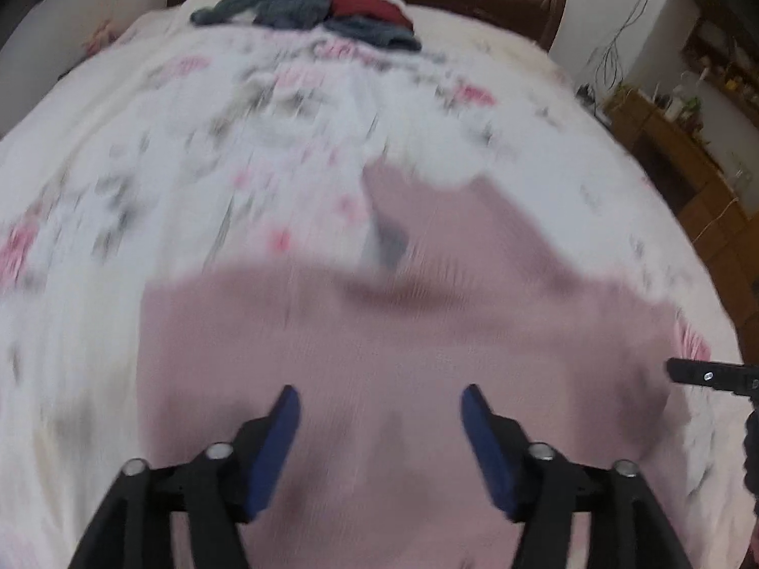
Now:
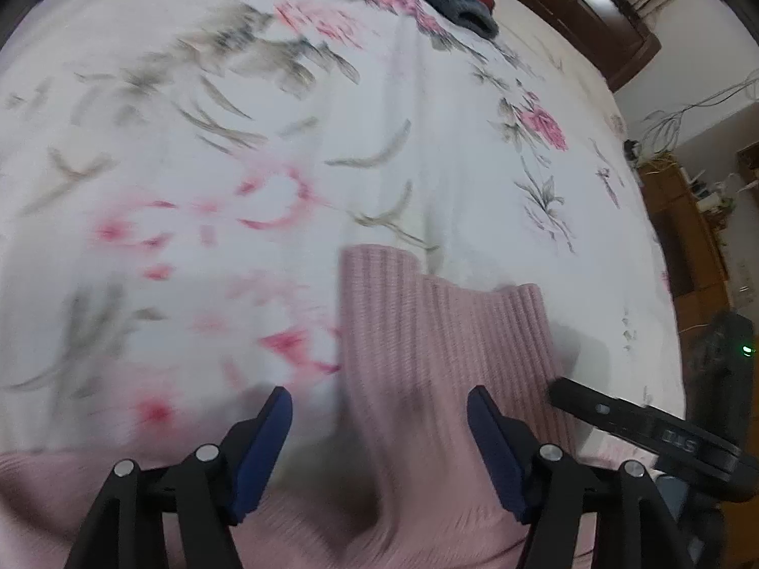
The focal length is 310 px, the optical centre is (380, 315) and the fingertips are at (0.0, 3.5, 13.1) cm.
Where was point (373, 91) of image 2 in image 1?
[349, 111]
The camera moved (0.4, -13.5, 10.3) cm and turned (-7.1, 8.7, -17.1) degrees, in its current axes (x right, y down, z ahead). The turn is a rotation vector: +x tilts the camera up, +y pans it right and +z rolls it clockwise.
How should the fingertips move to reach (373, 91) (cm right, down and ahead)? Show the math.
Same point in image 1: (349, 111)
Lens distortion: too large to triangulate
Estimated depth: about 18.7 cm
Right of the camera: about -0.5 cm
Down from the camera: about -16.7 cm
Offset = (right, down, depth) - fingertips = (-0.5, -16.7, 18.7) - (0.0, 3.5, 13.1) = (-0.5, -20.2, 5.6) cm
If I closed now, would that point be between the fingertips? no
